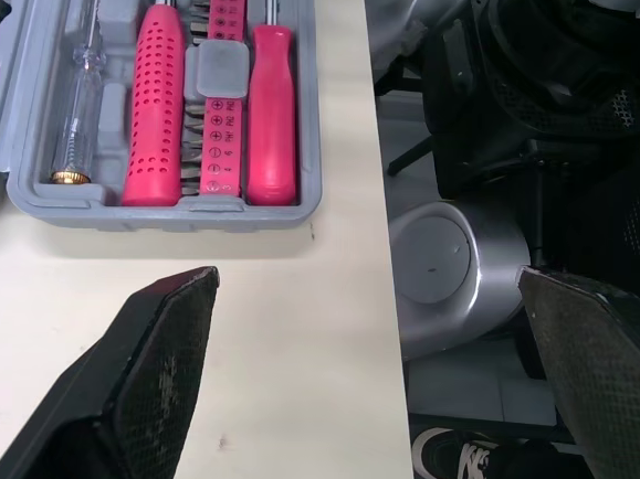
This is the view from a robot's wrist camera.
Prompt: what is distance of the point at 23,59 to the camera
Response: ~0.18 m

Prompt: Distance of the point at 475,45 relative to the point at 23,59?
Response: ~0.23 m

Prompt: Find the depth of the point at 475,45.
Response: ~0.26 m

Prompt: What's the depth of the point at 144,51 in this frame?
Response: ~0.19 m

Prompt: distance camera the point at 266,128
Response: ~0.19 m

